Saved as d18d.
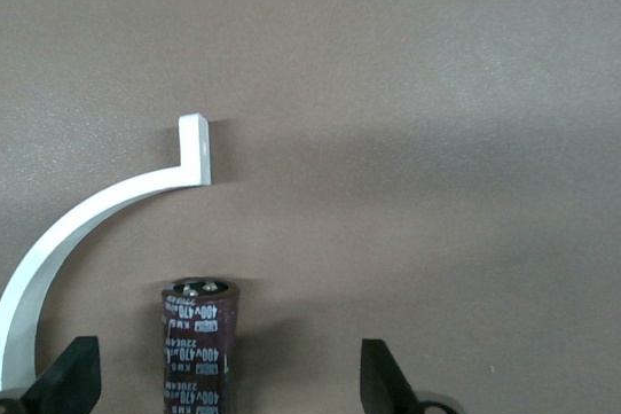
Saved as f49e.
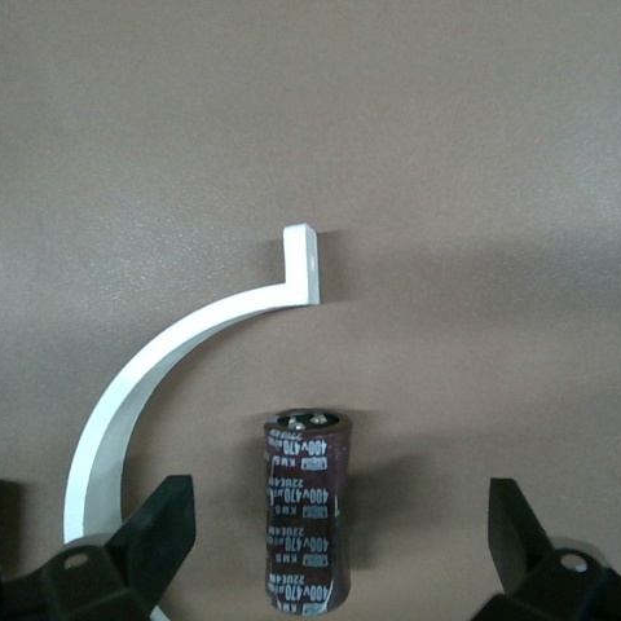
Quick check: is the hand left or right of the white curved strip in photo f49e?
Right.
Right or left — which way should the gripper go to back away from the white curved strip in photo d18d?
Right.
